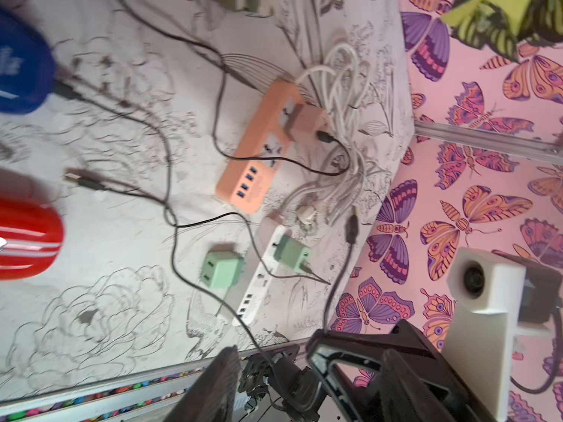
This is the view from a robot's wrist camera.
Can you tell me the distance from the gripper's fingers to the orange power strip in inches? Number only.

9.4

